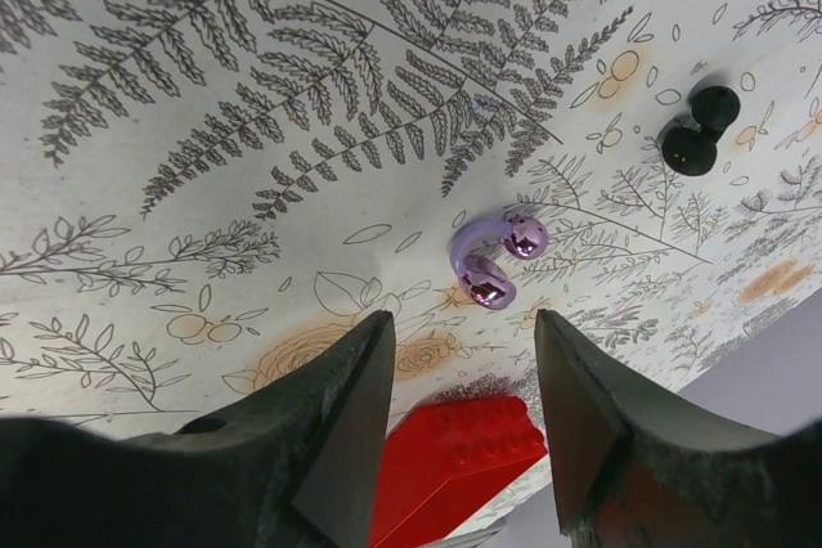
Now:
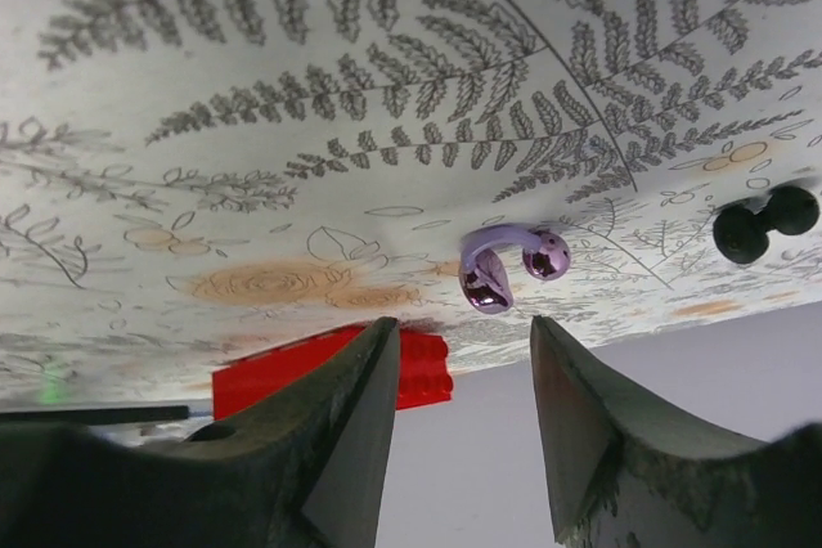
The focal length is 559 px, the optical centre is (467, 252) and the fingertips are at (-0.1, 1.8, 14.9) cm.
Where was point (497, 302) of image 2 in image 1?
[500, 295]
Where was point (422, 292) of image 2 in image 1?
[458, 336]
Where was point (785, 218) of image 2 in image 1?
[711, 114]
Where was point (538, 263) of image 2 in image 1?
[520, 245]
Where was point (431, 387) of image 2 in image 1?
[521, 443]
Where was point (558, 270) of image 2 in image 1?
[541, 245]
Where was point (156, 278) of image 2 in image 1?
[214, 381]
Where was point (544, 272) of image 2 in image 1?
[527, 248]
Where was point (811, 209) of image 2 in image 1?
[726, 95]
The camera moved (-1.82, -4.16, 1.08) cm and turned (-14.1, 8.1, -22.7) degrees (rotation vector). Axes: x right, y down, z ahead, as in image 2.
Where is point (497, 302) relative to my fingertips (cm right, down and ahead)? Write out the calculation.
Match in image 1: (500, 295)
Lens distortion: small
Corrected for the turn = (500, 295) rotated by (14.1, -8.1, 22.7) degrees = (430, 154)
Shift in y = 154 - 302 = -148 px
Pixels from centre = 154 - 252 = -98 px
Depth = (focal length * move down - pixels from centre * move ahead) / shift = (559 * (-4.16) - (-98) * 1.08) / (-148) = (-2325.44 - (-105.84)) / (-148) = -2219.6 / (-148) = 15.0 cm
Right of the camera = (x - centre x) * depth / focal length = (497 - 467) * 15.0 / 559 = 0.8 cm
Down from the camera = (y - centre y) * depth / focal length = (302 - 252) * 15.0 / 559 = 1.3 cm
From the fingertips = (right, down, depth) - fingertips = (0.8, 1.3, 15.0) - (-0.1, 1.8, 14.9) = (0.9, -0.5, 0.1) cm
Between the fingers? yes
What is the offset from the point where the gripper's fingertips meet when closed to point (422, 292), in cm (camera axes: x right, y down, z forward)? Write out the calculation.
Match in image 1: (458, 336)
Lens distortion: small
Corrected for the turn = (458, 336) rotated by (14.1, -8.1, 22.7) degrees = (375, 175)
Shift in y = 175 - 292 = -117 px
Pixels from centre = 175 - 252 = -77 px
Depth = (focal length * move down - pixels from centre * move ahead) / shift = (559 * (-4.16) - (-77) * 1.08) / (-117) = (-2325.44 - (-83.16)) / (-117) = -2242.28 / (-117) = 19.2 cm
Right of the camera = (x - centre x) * depth / focal length = (422 - 467) * 19.2 / 559 = -1.5 cm
Down from the camera = (y - centre y) * depth / focal length = (292 - 252) * 19.2 / 559 = 1.4 cm
From the fingertips = (right, down, depth) - fingertips = (-1.5, 1.4, 19.2) - (-0.1, 1.8, 14.9) = (-1.4, -0.4, 4.3) cm
Between the fingers? no
